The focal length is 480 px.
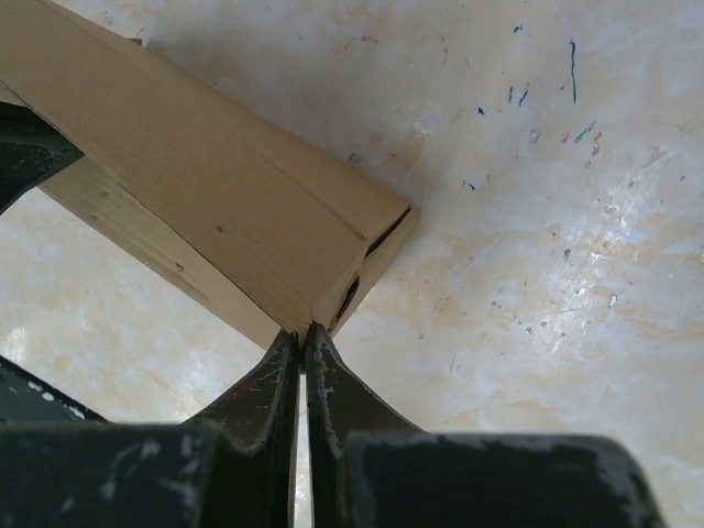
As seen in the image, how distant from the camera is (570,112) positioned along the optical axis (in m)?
0.210

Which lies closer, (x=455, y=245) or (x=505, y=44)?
(x=505, y=44)

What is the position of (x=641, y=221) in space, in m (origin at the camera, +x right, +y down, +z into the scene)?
(0.125, -0.018, 0.214)

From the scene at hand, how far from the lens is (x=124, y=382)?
1.142 ft

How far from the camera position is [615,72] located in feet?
0.659

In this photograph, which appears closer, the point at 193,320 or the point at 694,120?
the point at 694,120

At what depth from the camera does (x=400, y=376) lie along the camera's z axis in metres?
0.274

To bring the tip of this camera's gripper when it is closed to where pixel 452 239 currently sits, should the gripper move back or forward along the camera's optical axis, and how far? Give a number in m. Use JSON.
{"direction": "forward", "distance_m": 0.093}

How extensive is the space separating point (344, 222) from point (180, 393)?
0.794 ft

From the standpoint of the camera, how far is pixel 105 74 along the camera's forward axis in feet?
0.490

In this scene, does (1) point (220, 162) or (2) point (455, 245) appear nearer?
(1) point (220, 162)

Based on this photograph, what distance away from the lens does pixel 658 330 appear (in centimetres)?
22.6

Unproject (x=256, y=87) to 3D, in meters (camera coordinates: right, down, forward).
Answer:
(-0.050, -0.093, 0.247)

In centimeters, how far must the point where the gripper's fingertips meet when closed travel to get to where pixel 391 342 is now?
12.8

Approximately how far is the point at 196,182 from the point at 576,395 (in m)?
0.213

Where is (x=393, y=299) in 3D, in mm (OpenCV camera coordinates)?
(22, 19, 261)

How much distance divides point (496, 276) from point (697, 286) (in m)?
0.083

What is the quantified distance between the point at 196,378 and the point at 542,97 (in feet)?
0.881

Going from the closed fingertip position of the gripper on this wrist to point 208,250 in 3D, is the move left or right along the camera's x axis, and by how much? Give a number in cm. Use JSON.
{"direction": "left", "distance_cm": 2.3}

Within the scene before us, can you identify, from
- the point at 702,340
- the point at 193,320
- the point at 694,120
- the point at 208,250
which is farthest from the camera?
the point at 193,320

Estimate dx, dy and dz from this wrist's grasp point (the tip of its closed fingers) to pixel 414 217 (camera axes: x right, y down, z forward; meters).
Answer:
(0.046, -0.045, 0.094)

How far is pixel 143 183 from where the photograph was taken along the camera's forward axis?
5.05 inches

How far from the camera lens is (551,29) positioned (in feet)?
0.664

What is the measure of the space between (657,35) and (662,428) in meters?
0.177

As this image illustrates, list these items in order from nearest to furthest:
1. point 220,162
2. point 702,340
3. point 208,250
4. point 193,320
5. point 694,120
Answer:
point 208,250 < point 220,162 < point 694,120 < point 702,340 < point 193,320

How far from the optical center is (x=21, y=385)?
388 millimetres

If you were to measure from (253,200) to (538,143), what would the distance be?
0.140 meters
